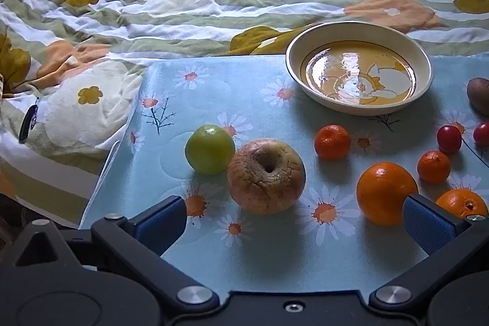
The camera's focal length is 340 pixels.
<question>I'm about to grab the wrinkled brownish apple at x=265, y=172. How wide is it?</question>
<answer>69 millimetres</answer>
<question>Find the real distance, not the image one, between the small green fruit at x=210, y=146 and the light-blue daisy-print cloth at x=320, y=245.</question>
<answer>143 millimetres</answer>
